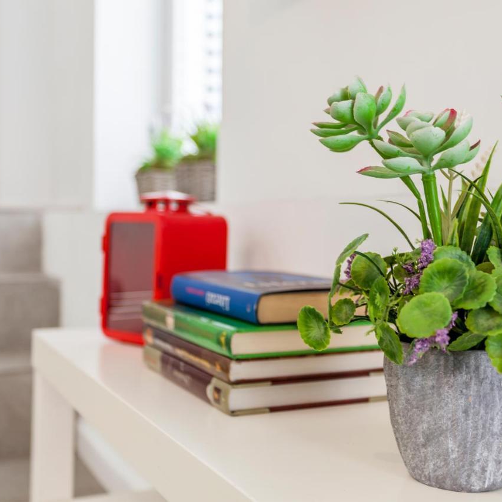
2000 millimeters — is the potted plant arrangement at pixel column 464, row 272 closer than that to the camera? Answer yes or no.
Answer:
yes
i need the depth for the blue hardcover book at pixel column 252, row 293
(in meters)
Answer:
1.096 meters
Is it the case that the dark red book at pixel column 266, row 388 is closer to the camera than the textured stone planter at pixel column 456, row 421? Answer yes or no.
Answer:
no
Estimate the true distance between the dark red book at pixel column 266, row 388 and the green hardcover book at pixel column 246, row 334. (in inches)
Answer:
2.2 inches
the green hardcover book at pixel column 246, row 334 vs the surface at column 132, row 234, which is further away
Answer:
the surface at column 132, row 234
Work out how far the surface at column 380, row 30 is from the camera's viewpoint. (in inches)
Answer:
48.9 inches
